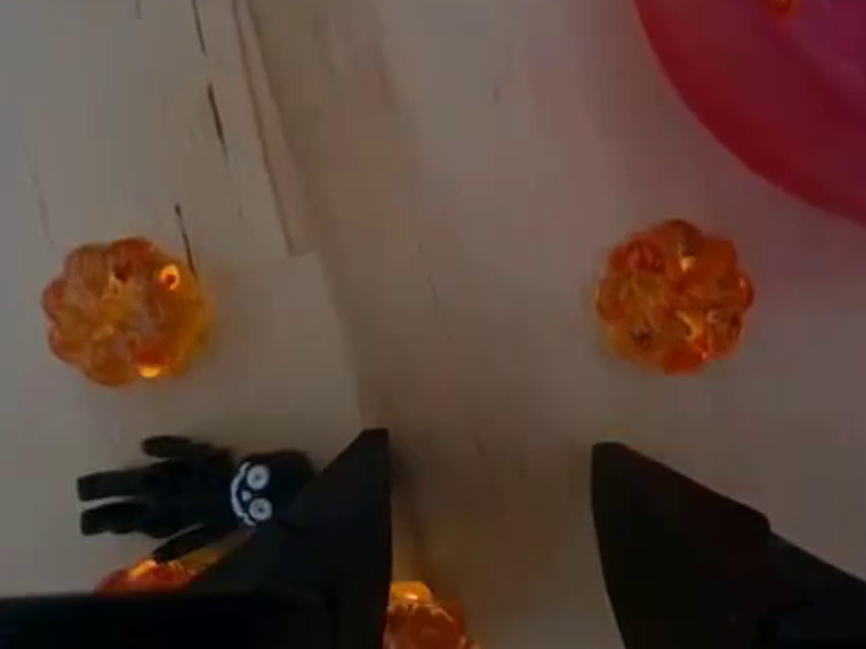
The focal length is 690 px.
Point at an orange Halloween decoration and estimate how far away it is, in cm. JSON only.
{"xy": [126, 309], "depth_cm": 10.6}
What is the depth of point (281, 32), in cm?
11.1
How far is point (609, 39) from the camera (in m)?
0.110
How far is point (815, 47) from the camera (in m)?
0.105
